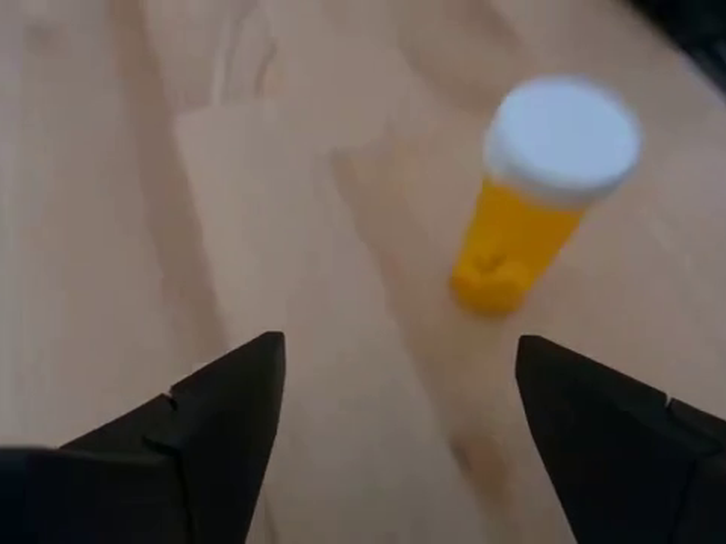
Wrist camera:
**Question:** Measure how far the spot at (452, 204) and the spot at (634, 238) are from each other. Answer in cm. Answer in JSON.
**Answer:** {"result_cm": 6.6}

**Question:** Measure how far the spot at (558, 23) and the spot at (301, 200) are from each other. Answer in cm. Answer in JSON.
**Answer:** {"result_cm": 15.5}

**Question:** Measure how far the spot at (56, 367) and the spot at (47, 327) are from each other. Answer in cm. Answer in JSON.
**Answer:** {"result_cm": 1.4}

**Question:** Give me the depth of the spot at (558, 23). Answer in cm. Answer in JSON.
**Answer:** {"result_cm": 22.7}

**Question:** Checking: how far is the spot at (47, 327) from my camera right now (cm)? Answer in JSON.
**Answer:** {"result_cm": 14.6}

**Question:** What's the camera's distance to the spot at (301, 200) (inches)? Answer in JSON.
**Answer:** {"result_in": 6.8}

